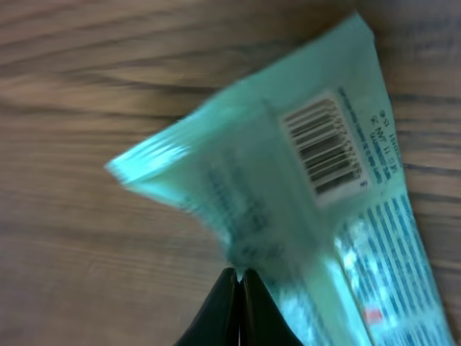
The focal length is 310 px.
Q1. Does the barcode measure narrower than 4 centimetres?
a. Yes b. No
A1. a

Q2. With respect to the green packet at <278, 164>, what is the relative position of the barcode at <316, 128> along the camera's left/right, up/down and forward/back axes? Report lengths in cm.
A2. right: 1.1 centimetres / up: 1.1 centimetres / back: 0.5 centimetres

